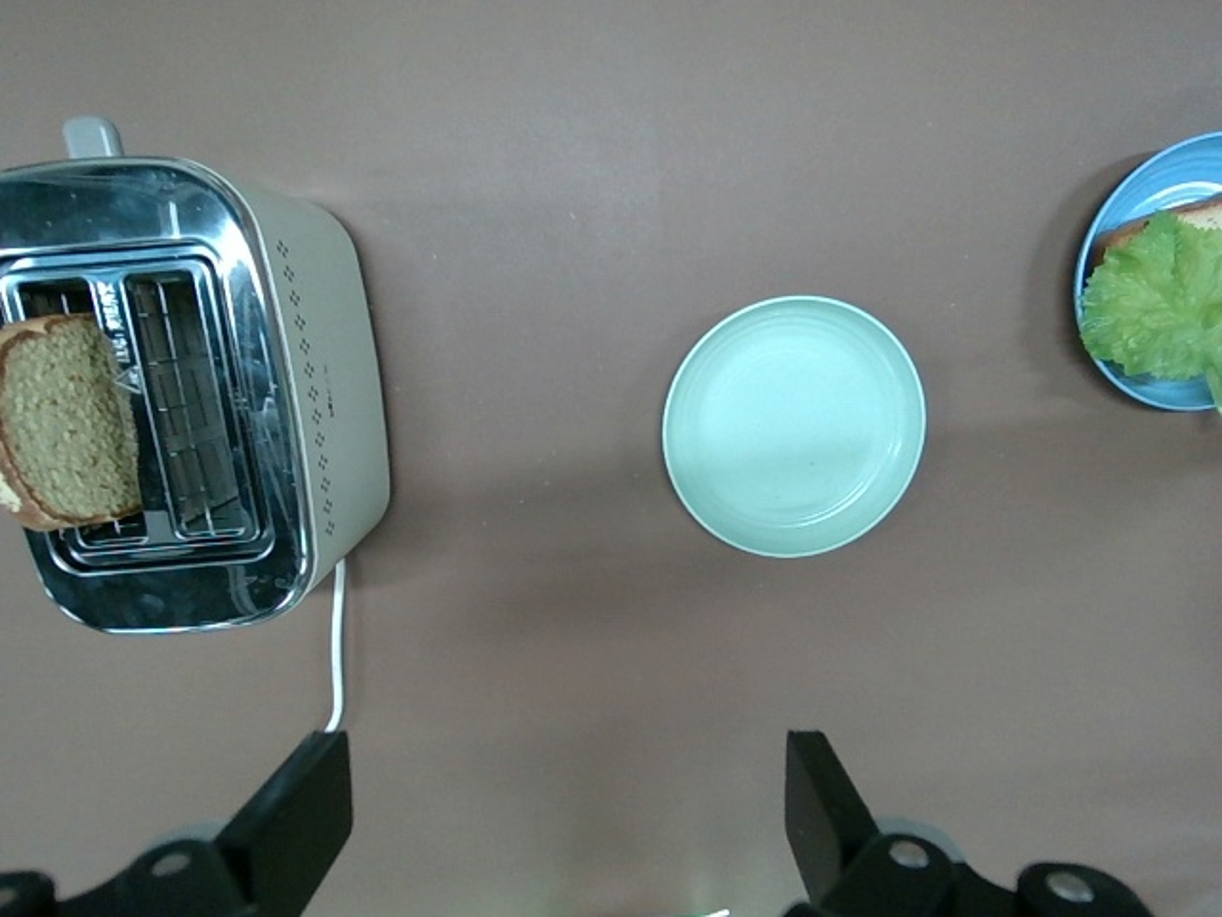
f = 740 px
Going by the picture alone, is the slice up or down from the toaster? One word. down
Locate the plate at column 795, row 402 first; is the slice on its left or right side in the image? left
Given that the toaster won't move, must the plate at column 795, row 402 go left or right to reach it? left
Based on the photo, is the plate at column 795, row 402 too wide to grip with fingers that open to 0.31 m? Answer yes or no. no
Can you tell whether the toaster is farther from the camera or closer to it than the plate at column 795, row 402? closer
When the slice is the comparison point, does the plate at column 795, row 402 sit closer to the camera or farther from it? farther
